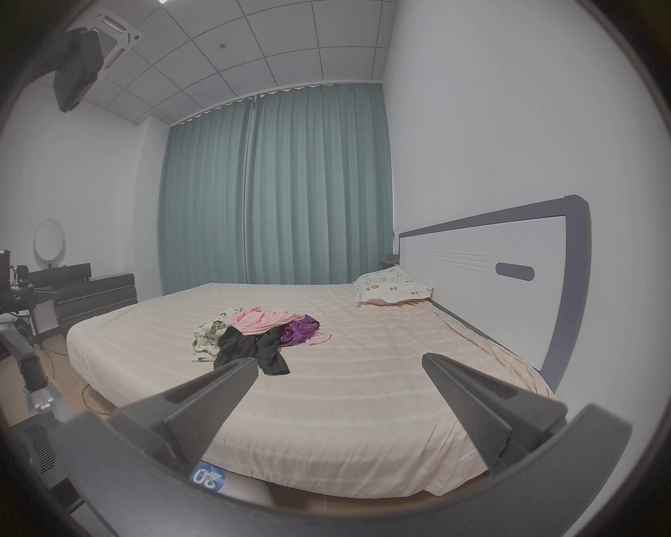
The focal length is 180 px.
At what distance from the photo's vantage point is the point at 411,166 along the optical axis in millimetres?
1232

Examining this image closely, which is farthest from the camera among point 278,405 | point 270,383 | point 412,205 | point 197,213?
point 197,213

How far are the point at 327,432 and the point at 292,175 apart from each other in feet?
7.083

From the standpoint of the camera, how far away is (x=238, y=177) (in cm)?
190.5

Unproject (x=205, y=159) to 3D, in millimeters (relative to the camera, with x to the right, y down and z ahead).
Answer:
(-1746, -1471, 1891)

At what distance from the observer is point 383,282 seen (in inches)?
45.19

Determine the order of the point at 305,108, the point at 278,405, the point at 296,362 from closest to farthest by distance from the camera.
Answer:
the point at 278,405 → the point at 296,362 → the point at 305,108

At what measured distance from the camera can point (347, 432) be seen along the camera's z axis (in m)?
0.265

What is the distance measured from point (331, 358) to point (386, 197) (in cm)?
179.8

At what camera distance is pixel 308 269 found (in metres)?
2.000

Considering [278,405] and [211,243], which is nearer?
[278,405]

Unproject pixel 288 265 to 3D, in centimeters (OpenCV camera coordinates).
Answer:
(-52.2, -4.2, 200.6)

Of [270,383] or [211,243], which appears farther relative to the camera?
[211,243]

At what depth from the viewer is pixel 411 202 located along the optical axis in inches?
51.73

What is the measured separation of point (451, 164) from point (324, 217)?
138.7 cm

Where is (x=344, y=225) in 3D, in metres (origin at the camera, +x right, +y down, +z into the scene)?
(0.101, -0.467, 1.930)

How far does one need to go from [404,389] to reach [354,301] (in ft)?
2.381

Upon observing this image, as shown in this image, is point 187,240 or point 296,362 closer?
point 296,362

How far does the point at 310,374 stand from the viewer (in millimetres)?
448

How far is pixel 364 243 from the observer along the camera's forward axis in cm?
195.7

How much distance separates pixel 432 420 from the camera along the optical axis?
26.5cm

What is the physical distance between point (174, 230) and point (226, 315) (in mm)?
2408

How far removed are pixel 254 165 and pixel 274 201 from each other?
1.846 feet
